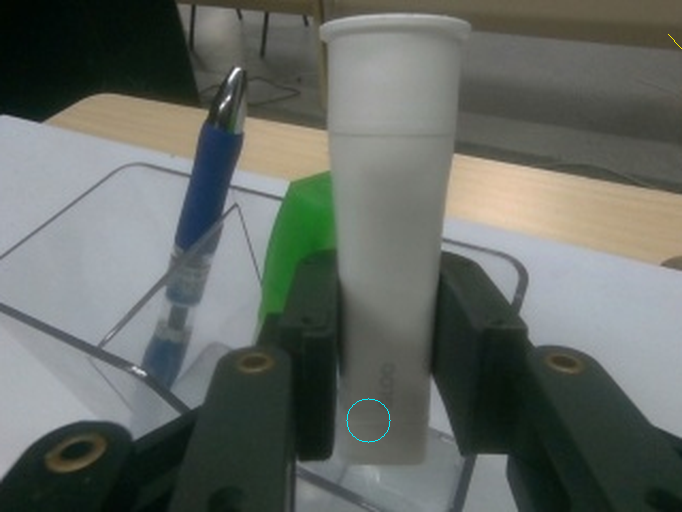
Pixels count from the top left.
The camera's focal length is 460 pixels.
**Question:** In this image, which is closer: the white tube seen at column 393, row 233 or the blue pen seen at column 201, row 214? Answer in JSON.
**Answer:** {"value": "white tube"}

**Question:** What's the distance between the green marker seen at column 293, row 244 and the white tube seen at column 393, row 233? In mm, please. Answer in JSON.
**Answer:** {"value_mm": 27}

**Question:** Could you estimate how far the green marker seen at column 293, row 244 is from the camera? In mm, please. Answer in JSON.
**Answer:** {"value_mm": 94}

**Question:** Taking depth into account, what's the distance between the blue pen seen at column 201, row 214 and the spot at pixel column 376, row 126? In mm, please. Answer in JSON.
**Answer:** {"value_mm": 75}

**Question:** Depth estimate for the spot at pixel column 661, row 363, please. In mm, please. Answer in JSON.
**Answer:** {"value_mm": 199}

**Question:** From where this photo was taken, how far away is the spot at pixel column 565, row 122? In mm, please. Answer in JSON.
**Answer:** {"value_mm": 1660}

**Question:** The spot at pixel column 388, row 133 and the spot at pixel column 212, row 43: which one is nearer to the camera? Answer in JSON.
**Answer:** {"value": "spot at pixel column 388, row 133"}

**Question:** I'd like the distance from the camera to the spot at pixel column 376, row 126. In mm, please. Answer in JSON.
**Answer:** {"value_mm": 74}

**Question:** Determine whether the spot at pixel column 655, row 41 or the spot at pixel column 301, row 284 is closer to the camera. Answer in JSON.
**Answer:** {"value": "spot at pixel column 301, row 284"}

